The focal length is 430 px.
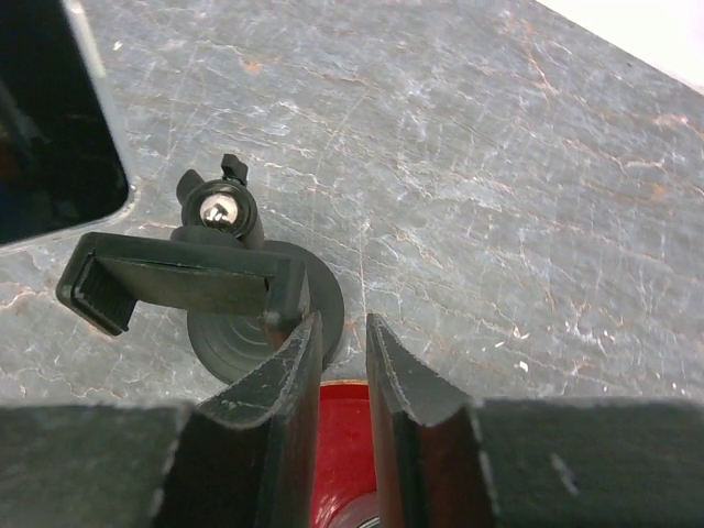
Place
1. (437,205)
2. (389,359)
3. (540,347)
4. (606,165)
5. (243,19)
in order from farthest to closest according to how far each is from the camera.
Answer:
1. (243,19)
2. (606,165)
3. (437,205)
4. (540,347)
5. (389,359)

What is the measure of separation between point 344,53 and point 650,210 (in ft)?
1.028

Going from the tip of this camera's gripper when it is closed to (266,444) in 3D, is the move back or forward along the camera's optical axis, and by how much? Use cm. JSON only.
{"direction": "back", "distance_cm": 8.5}

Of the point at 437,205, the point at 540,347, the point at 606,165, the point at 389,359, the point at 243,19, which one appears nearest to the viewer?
the point at 389,359

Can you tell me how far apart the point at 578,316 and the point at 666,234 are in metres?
0.119

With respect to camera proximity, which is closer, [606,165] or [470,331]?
[470,331]

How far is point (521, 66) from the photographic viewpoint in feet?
1.383

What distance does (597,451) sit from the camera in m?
0.032

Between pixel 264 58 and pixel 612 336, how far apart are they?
38.5cm

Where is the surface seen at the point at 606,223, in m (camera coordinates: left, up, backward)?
(-0.220, 0.035, -0.366)

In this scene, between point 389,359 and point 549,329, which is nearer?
point 389,359

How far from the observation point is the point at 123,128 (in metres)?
0.366

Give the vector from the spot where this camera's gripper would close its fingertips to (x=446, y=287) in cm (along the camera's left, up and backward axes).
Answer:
(-7.7, 0.3, -18.7)

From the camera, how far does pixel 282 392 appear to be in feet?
0.276

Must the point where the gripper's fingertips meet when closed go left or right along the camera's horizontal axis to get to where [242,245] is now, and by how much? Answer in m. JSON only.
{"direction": "left", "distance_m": 0.037}

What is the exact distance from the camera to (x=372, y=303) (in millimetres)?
328

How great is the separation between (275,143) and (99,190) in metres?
0.260

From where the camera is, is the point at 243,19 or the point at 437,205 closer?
the point at 437,205

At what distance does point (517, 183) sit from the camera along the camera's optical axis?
14.73 inches

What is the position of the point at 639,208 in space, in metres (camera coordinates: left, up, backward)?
(-0.254, 0.050, -0.374)

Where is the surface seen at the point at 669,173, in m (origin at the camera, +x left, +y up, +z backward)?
(-0.292, 0.084, -0.389)

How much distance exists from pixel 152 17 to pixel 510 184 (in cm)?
37.4

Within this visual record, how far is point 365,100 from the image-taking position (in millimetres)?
394

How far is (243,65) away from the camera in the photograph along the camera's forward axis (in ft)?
1.307

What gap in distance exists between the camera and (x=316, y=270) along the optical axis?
1.055 feet

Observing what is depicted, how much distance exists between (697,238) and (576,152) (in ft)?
0.410

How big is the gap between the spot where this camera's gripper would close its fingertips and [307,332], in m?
0.025
